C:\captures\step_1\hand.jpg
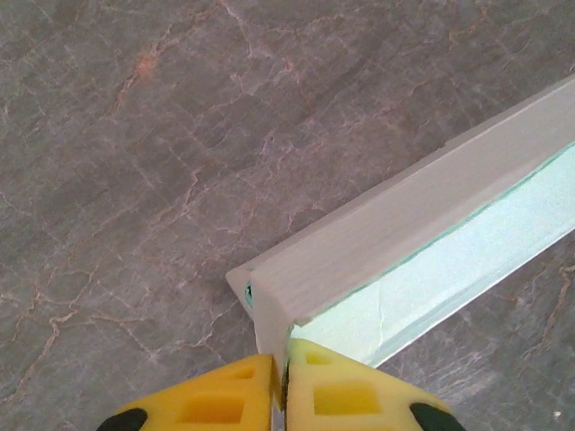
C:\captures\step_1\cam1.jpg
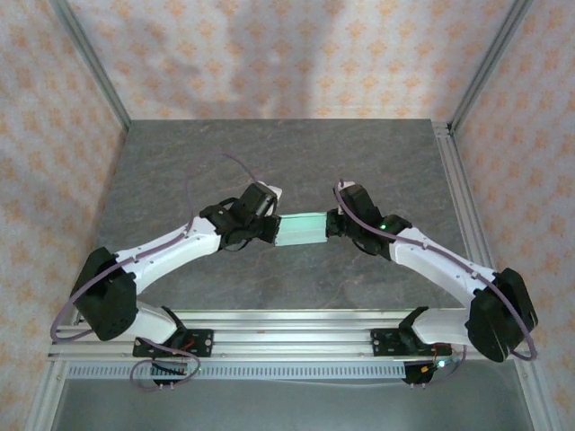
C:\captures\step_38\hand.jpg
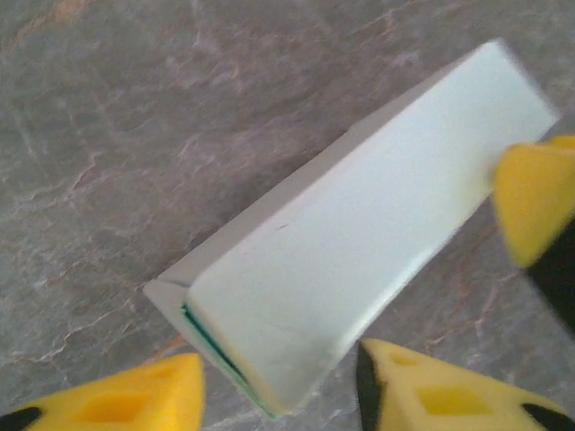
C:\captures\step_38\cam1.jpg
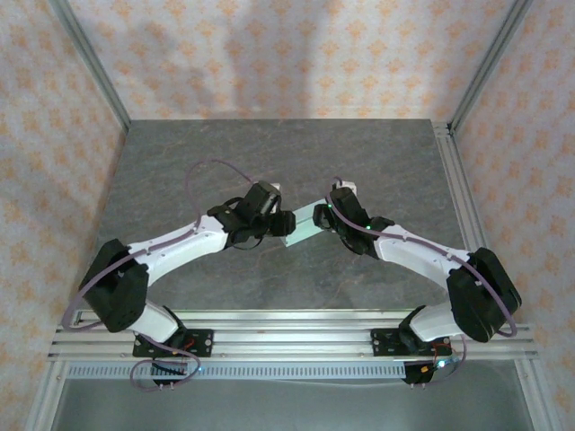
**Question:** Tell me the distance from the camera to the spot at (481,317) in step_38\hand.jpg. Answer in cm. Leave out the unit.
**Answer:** 27.8

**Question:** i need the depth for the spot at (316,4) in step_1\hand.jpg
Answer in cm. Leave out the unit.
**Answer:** 24.7

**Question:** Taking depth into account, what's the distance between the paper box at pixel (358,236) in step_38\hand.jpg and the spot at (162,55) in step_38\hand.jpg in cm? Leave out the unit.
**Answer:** 15.0

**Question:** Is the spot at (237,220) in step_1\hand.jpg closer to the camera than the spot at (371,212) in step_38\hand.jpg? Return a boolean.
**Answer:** false

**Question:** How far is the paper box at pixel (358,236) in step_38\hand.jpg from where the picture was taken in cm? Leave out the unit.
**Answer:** 11.2

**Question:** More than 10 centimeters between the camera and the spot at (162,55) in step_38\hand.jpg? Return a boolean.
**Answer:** true

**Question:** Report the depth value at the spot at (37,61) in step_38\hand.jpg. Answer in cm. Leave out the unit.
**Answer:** 17.4

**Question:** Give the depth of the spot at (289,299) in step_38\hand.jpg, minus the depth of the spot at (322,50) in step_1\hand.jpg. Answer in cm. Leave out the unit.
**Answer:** -14.2

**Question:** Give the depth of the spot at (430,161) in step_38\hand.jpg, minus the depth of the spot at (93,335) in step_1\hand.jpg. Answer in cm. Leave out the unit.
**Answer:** -7.1

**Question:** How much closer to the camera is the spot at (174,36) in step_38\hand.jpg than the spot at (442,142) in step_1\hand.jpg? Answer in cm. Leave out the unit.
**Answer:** 4.0

